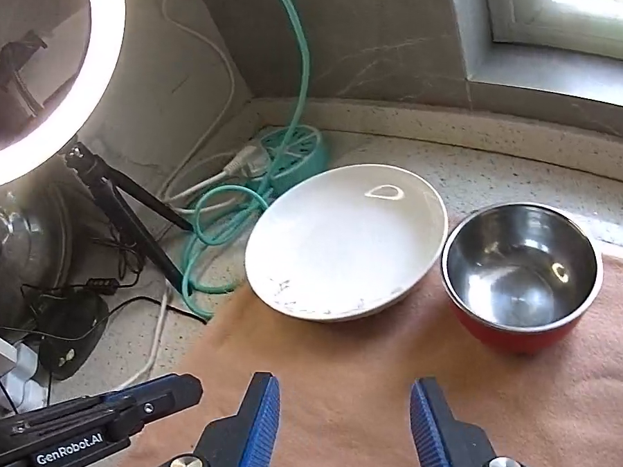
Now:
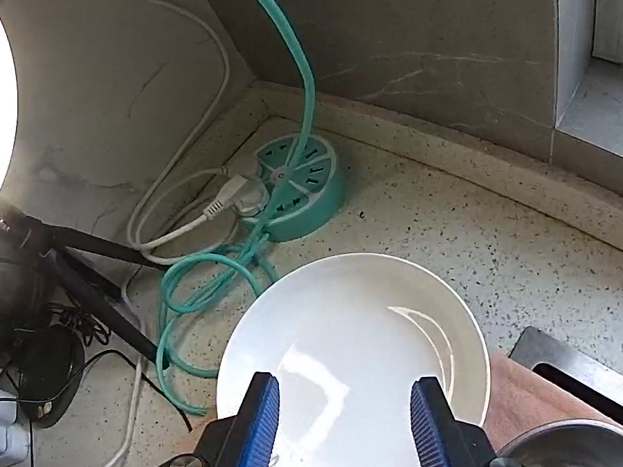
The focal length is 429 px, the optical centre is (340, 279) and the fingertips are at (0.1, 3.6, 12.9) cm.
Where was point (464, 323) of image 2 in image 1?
[432, 200]
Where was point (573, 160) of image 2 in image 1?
[486, 102]
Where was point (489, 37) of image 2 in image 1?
[416, 24]
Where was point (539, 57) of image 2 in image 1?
[448, 30]
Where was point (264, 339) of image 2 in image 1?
[279, 230]
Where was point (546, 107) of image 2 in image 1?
[459, 65]
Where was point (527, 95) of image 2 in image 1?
[446, 60]
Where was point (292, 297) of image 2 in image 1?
[298, 200]
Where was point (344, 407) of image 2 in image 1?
[346, 266]
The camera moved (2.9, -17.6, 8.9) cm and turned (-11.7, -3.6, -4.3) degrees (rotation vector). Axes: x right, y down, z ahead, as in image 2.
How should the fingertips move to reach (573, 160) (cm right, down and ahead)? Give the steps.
Match in image 1: (486, 102)
Lens distortion: too large to triangulate
Depth by eye: about 27.7 cm
Right of the camera: about 17.4 cm
Down from the camera: about -8.8 cm
Offset = (right, down, depth) - fingertips = (17.4, -8.8, 27.7) - (0.1, 3.6, 12.9) = (17.3, -12.4, 14.8) cm
Between the fingers? no
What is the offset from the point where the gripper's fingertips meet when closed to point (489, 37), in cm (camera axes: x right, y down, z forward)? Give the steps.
Match in image 1: (416, 24)
Lens distortion: too large to triangulate
Depth by eye: about 23.3 cm
Right of the camera: about 9.6 cm
Down from the camera: about -15.7 cm
Offset = (right, down, depth) - fingertips = (9.6, -15.7, 23.3) - (0.1, 3.6, 12.9) = (9.5, -19.3, 10.4) cm
Between the fingers? no
